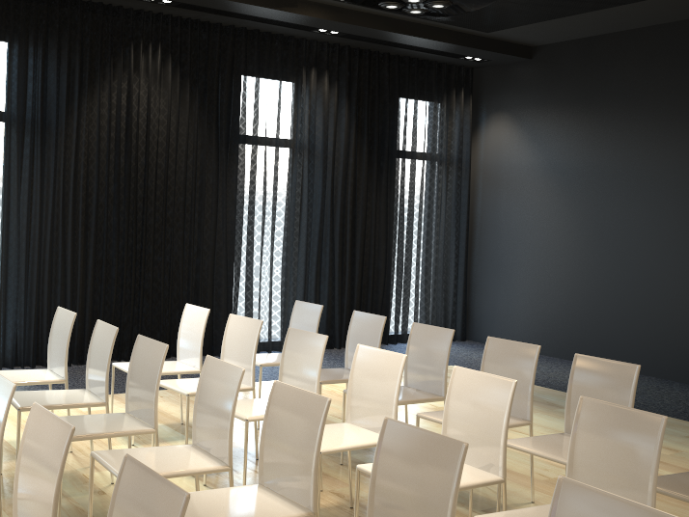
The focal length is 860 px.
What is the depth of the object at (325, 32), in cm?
924.5
